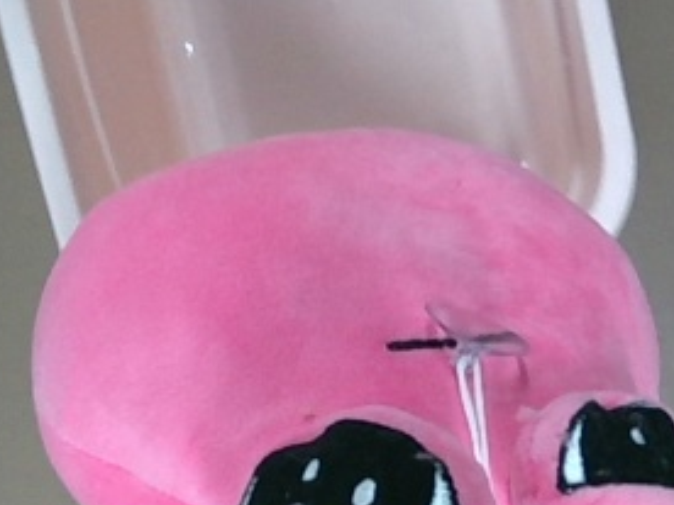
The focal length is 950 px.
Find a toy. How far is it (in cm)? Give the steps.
Location: (343, 367)
Edge pixels: (49, 455), (659, 356)
Size in the image = √((659 − 49)² + (455 − 356)²) = 618 px
Physical size ≈ 14.4 cm
Distance = focal length × physical size ÷ size in the image = 950 × 14.4 ÷ 618 = 22.1 cm
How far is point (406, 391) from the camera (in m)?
0.21
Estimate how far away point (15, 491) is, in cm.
53.4
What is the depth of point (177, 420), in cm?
20.7
